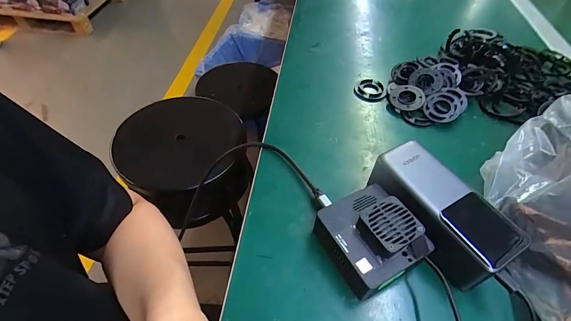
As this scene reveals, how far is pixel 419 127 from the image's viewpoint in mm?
391

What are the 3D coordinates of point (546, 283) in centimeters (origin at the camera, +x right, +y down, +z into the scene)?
(20.4, 9.6, 23.8)

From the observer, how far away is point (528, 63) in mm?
476

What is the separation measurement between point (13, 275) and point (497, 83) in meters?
0.537

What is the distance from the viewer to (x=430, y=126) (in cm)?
39.1

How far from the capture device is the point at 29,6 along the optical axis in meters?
1.870

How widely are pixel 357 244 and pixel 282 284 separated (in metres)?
0.073

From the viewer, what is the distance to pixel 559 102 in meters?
0.348

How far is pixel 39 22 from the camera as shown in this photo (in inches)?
76.03

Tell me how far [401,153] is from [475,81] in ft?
0.740

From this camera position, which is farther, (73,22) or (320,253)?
(73,22)

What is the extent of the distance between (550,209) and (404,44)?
0.989 meters

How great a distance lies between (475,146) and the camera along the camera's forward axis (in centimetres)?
37.7

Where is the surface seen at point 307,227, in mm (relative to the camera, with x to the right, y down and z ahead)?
(21, 66, 297)

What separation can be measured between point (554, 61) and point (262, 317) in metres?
0.585

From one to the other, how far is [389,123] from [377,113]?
0.085ft

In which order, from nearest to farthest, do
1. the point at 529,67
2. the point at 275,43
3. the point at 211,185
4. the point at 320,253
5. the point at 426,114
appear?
1. the point at 320,253
2. the point at 426,114
3. the point at 529,67
4. the point at 211,185
5. the point at 275,43

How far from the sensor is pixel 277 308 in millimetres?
249

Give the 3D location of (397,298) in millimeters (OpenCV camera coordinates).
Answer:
(95, 116, 256)

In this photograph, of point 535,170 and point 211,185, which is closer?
point 535,170

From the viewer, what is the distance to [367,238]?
10.22 inches

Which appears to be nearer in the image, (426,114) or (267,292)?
(267,292)

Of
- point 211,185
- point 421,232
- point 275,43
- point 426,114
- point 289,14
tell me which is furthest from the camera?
point 289,14
